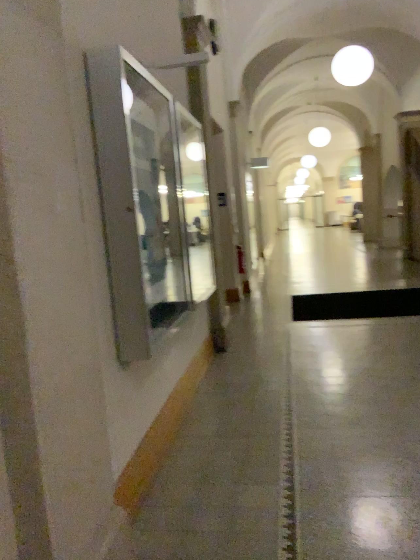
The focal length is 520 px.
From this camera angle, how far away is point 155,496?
2665 mm

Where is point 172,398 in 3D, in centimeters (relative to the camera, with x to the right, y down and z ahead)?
(-27, 83, 371)

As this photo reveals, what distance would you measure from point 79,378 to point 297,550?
116cm

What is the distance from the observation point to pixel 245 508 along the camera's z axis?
2.50m

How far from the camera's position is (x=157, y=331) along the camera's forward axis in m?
3.40

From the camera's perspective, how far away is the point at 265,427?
3.39 metres

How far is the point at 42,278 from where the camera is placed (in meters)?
1.61

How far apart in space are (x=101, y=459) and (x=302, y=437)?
1.57m

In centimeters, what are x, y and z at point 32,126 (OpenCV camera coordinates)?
(-55, -47, 161)

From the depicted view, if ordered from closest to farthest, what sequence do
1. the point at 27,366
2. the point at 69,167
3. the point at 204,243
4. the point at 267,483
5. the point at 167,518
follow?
1. the point at 27,366
2. the point at 69,167
3. the point at 167,518
4. the point at 267,483
5. the point at 204,243

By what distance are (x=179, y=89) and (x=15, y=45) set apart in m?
2.72

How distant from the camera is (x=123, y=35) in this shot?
10.3 ft

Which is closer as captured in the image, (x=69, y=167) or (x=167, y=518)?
(x=69, y=167)

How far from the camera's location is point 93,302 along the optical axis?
222 cm

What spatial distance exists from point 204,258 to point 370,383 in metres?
1.71

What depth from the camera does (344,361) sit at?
459 cm

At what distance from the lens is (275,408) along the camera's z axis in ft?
12.2

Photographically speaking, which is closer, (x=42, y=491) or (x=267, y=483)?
(x=42, y=491)

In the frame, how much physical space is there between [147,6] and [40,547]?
133 inches

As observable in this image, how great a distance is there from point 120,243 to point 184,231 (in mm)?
1264

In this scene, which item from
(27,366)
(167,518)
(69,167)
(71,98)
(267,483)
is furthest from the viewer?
(267,483)

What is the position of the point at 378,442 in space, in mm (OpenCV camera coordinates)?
(970, 936, 3058)

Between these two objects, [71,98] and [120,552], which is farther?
[71,98]
